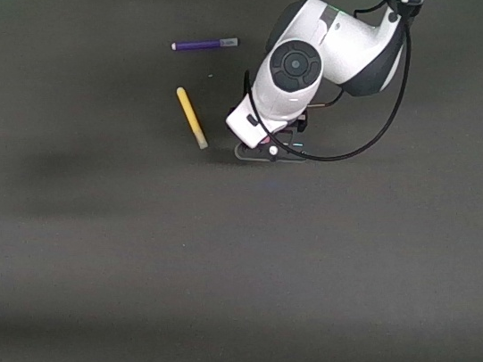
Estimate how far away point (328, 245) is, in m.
1.028
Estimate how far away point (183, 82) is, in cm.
115.2
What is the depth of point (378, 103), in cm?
111.6
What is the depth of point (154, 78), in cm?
116.0
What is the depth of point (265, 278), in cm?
101.7
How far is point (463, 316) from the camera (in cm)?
97.5
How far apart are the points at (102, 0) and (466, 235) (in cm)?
83.0
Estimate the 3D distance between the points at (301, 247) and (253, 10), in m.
0.492
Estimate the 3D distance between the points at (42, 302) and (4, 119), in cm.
36.5
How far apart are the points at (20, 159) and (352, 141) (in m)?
0.628
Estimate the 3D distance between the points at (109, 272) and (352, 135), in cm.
51.7
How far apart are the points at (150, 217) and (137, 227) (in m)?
0.031
